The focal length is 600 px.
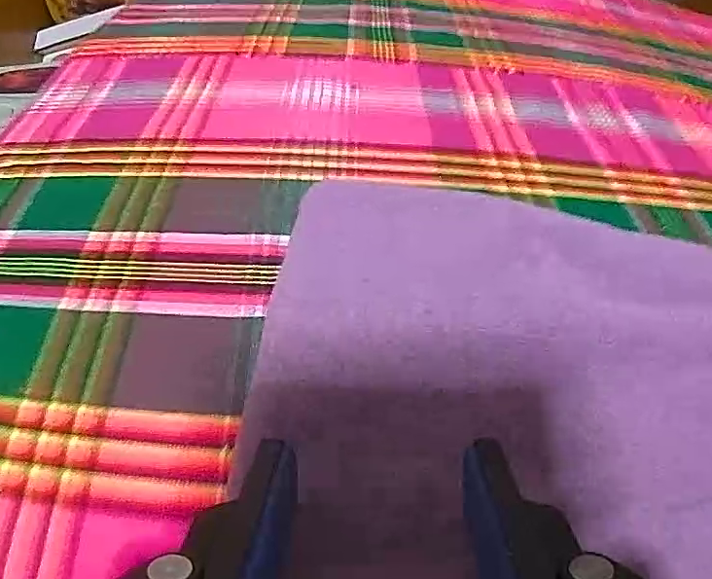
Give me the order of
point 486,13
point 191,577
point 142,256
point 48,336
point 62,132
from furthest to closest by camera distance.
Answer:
1. point 486,13
2. point 62,132
3. point 142,256
4. point 48,336
5. point 191,577

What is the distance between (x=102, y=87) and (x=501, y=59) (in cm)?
23.9

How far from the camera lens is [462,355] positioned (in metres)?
0.15

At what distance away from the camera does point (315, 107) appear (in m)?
0.28

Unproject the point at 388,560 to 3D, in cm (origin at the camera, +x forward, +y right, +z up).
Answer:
(11.6, 0.6, -5.7)

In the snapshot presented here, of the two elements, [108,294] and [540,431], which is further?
[108,294]

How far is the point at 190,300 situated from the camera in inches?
7.13

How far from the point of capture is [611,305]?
0.16m

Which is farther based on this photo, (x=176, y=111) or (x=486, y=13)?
(x=486, y=13)

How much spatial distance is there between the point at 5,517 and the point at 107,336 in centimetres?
6.4

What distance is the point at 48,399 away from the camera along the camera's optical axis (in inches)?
5.89

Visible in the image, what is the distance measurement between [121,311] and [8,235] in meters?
0.07

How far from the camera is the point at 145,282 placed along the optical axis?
185 mm

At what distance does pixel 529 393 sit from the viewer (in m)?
0.15

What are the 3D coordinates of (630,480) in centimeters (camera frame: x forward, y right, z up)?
(13.0, 6.7, -4.7)

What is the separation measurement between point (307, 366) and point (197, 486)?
4.1 cm

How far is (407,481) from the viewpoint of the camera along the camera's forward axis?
129 millimetres

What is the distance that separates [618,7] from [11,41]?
3.854 feet

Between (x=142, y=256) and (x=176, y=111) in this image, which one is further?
(x=176, y=111)

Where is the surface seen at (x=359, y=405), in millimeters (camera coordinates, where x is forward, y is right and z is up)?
(141, 1, -28)

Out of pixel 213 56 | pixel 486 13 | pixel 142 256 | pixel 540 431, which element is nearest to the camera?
pixel 540 431

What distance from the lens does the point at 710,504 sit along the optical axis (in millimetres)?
124

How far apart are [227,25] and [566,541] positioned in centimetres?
37.4
